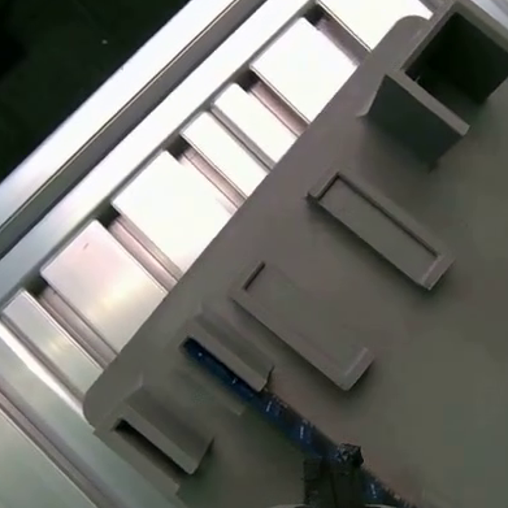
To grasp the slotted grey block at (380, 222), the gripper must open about 0.018 m.
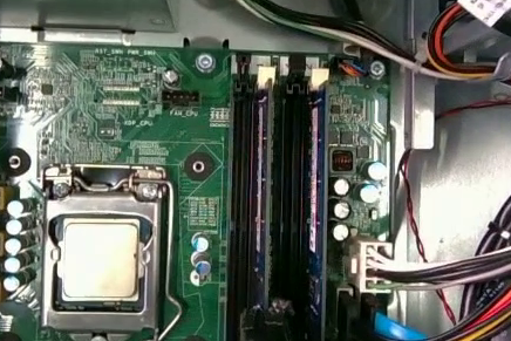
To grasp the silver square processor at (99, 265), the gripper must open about 0.030 m.
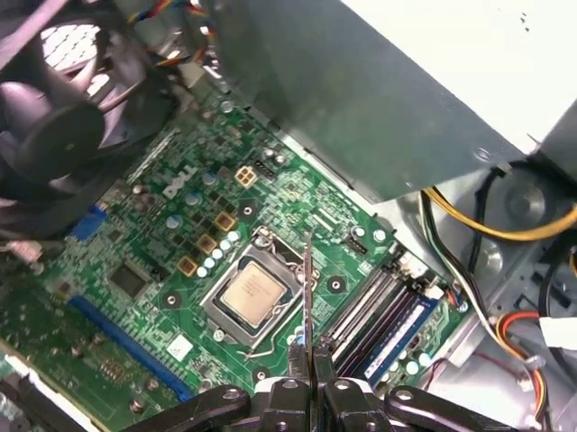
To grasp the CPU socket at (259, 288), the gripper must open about 0.047 m.
